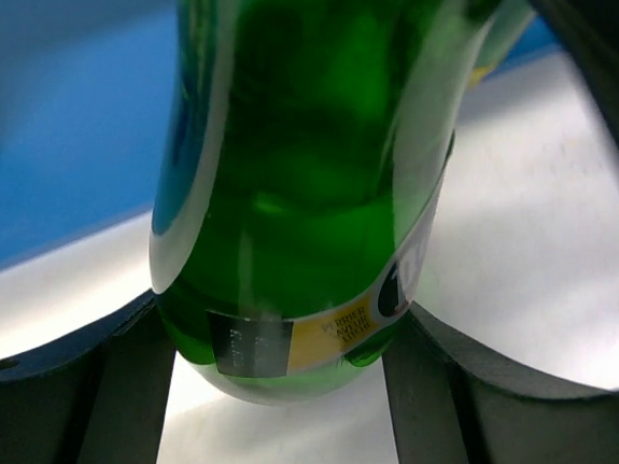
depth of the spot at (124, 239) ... 225 millimetres
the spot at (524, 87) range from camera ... 254 millimetres
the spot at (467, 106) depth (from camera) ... 251 millimetres
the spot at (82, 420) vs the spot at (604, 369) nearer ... the spot at (82, 420)
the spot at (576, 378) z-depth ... 219 millimetres
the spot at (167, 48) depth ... 241 millimetres
